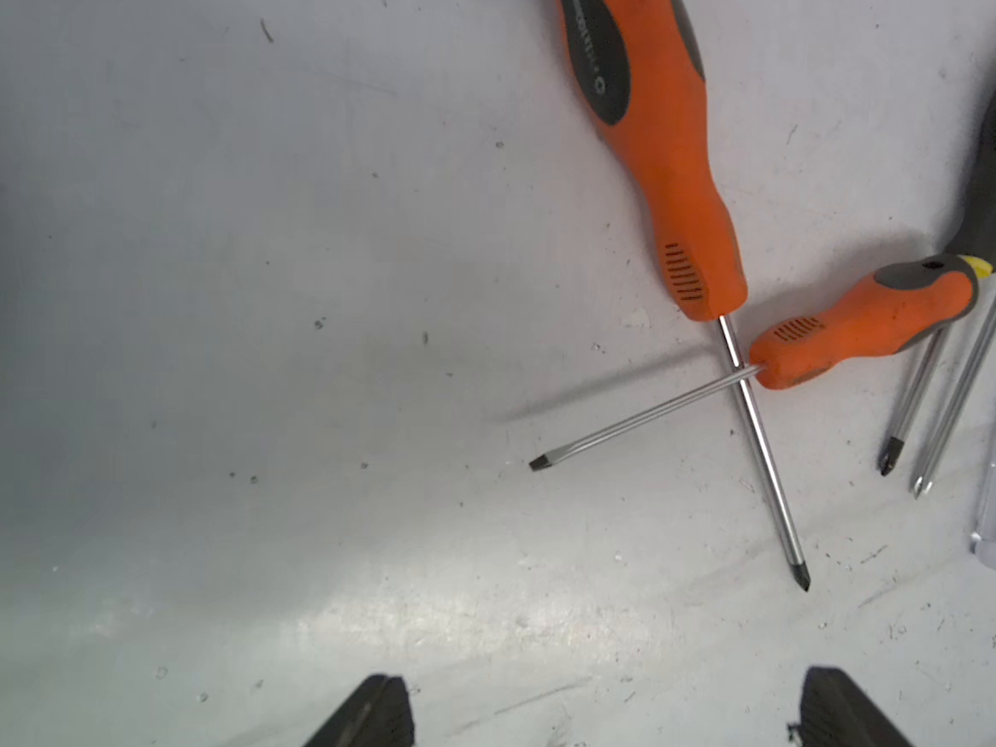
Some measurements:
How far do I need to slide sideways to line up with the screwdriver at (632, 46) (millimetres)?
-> right by 11 mm
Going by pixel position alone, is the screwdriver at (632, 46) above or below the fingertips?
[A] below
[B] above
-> B
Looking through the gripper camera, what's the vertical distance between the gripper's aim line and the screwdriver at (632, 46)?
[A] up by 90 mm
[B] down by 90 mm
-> A
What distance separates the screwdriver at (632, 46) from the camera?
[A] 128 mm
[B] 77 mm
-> A
